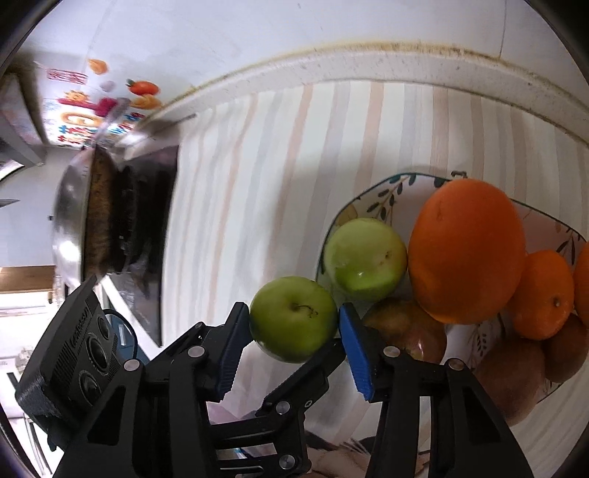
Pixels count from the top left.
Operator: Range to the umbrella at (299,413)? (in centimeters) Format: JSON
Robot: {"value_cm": null}
Operator: Point to a reddish apple, then give the depth in centimeters. Format: JSON
Robot: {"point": [409, 327], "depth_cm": 11.6}
Operator: The spot at (394,322) is how far from the camera? (in centimeters) Format: JSON
Robot: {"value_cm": 12.1}
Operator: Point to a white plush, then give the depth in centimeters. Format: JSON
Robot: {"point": null, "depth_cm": null}
Operator: How much distance separates the camera from the striped mat at (258,184)? (in centimeters) Format: JSON
Robot: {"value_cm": 25.0}
Operator: Locate a black hob and estimate the distance from the camera (centimeters). Format: JSON
Robot: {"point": [147, 221], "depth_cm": 37.1}
